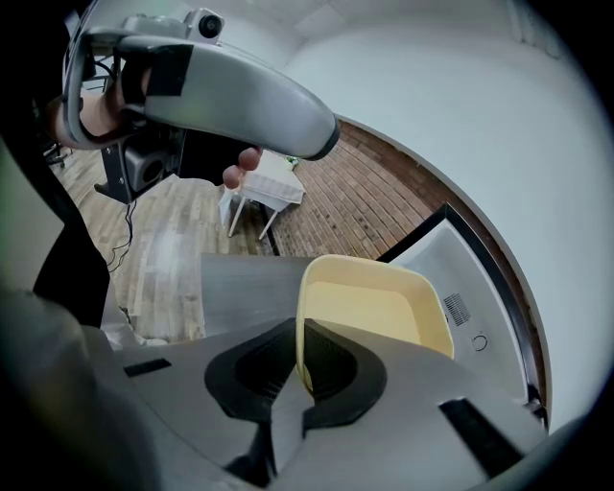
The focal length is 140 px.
depth check: the surface at [240, 191] vs the surface at [421, 145], which is farther

The surface at [240, 191].

Work out how far the surface at [422, 236] is from the camera's viewpoint. In millimeters, please.

216 mm.

Compute the norm of the vector from the surface at [344, 239] to the surface at [421, 145]. In millimeters, please.

707 mm.

Camera distance of the surface at [262, 293] (millimeters)?

430 mm.

Figure out the depth difference between the surface at [274, 201] and the closer surface at [409, 257]
In millimeters, please.

1001 mm.

Could you estimate how far the surface at [344, 239] is from the camera (millimeters)?

969 mm.

What's the 3D distance the surface at [422, 236] to the surface at [274, 201] (millimeters)?

1203 mm.

